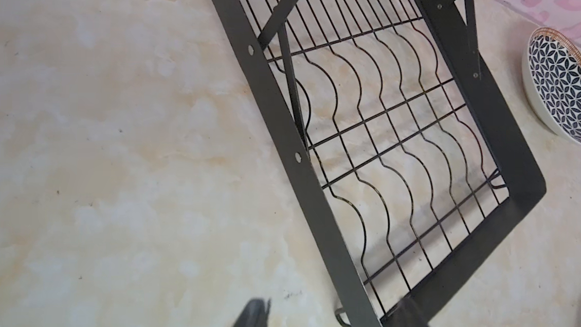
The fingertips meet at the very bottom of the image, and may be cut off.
With respect to the fingers, the dish rack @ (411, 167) is located on the right.
